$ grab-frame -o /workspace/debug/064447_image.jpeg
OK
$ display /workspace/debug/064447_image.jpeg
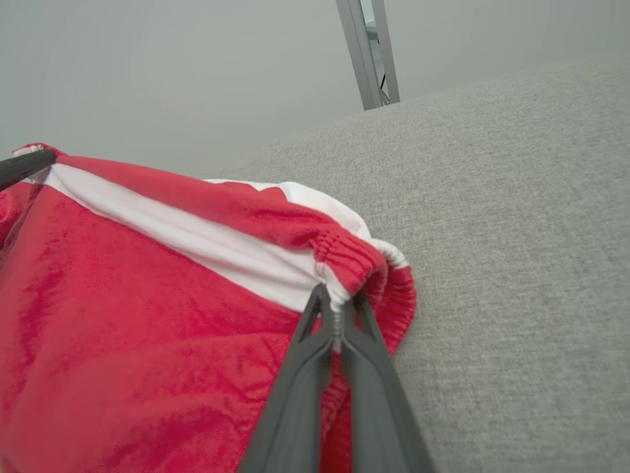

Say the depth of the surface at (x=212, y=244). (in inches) About 5.5 inches from the camera.
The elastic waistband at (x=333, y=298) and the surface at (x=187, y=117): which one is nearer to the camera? The elastic waistband at (x=333, y=298) is closer to the camera.
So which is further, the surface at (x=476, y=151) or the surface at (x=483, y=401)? The surface at (x=476, y=151) is the farther one.
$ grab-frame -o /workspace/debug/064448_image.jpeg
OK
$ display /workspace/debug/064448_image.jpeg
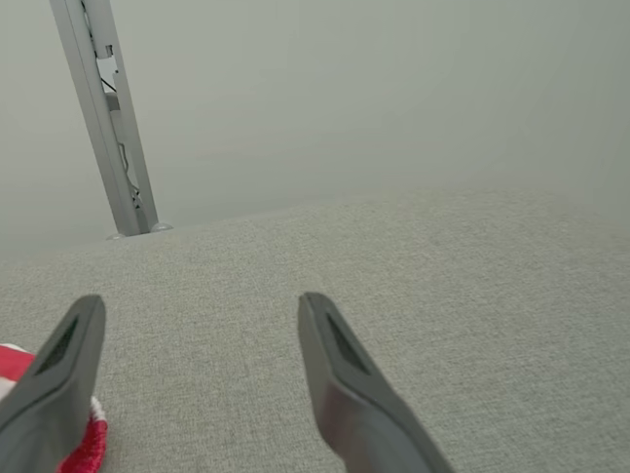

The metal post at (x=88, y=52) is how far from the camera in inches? 21.7 inches or so.
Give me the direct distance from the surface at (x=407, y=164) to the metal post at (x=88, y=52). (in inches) Straight line: 18.6 inches.
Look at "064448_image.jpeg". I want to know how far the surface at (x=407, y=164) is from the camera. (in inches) About 29.7 inches.
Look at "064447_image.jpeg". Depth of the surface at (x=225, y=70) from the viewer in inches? I'd say 22.4 inches.
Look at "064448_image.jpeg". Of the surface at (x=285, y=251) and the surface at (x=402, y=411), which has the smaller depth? Closer: the surface at (x=402, y=411)
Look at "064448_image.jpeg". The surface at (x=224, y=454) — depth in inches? About 8.3 inches.
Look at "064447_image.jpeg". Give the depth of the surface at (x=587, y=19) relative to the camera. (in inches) Depth: 17.1 inches.
